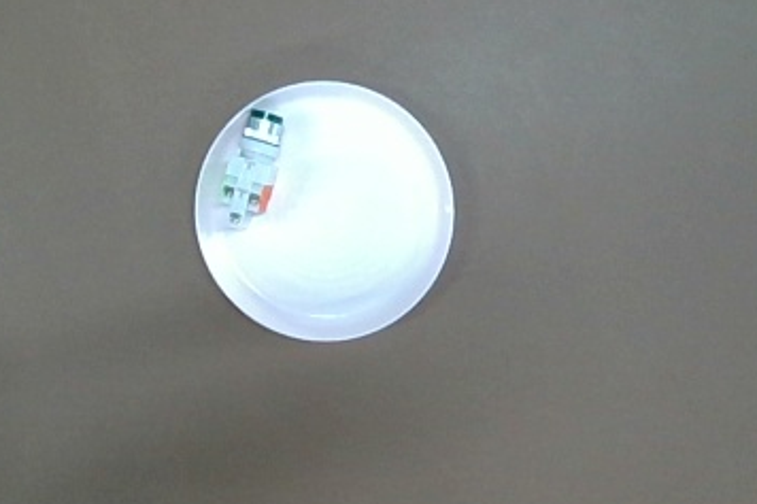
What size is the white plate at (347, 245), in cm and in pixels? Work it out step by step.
Real size: about 18.4 cm
Edges: (324, 81), (324, 339)
Size in the image = 339 - 81 = 258 px
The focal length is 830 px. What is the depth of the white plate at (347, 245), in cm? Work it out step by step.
Depth = focal length * real size / size in the image = 830 * 18.4 / 258 = 59.2 cm
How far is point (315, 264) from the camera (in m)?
0.60
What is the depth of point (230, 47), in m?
0.58
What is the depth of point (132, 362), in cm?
61.8
